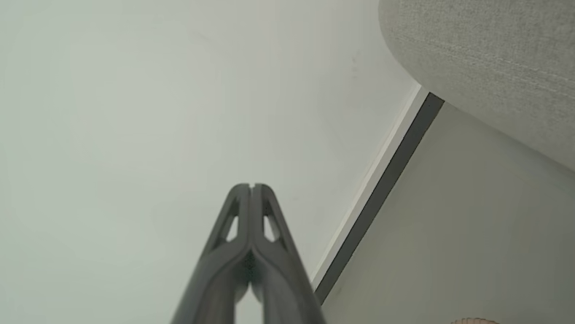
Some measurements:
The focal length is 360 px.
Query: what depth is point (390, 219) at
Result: 800 millimeters, roughly.
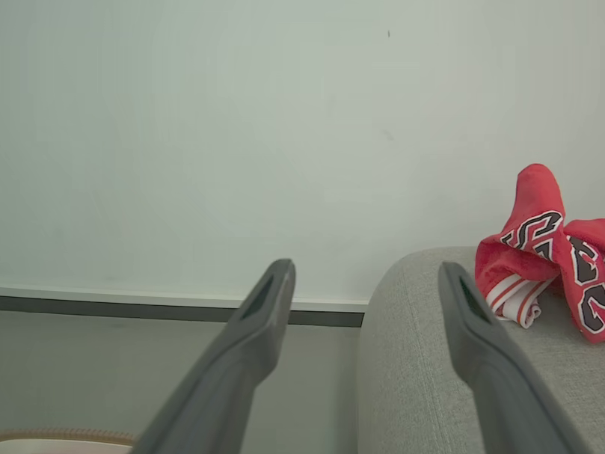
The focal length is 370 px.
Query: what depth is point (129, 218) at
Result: 765 millimeters, roughly.
